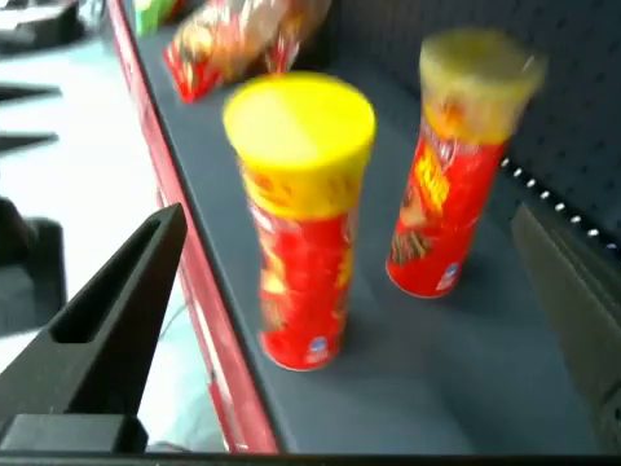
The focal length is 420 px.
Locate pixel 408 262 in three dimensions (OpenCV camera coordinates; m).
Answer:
(0.082, 0.025, 0.358)

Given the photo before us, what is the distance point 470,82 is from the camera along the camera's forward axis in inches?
9.26

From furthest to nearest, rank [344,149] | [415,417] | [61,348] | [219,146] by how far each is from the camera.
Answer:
[219,146], [415,417], [344,149], [61,348]

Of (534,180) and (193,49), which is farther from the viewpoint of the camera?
(193,49)

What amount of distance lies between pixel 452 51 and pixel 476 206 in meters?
0.11

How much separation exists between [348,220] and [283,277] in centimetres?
5.8

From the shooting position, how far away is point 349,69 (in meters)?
0.68

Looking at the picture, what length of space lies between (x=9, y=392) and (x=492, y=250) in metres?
0.42

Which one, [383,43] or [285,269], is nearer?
[285,269]

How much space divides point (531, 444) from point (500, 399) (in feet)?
0.12

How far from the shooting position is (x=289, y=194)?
0.21 meters

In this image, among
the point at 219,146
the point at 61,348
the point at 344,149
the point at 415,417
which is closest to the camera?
the point at 61,348

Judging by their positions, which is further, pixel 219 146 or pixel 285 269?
pixel 219 146

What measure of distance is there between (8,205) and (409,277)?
50.1cm

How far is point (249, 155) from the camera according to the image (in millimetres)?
202

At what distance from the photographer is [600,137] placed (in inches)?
14.08

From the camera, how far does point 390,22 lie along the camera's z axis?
57.2 centimetres

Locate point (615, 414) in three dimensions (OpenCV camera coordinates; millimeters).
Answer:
(59, 35, 81)

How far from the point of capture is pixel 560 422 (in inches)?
12.76

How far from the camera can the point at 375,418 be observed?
0.33 metres

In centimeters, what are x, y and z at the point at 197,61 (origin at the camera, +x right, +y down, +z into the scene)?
(-16.8, -25.4, 62.5)

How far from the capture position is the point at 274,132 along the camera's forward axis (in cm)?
20.8

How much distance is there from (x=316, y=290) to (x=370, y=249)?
0.17m
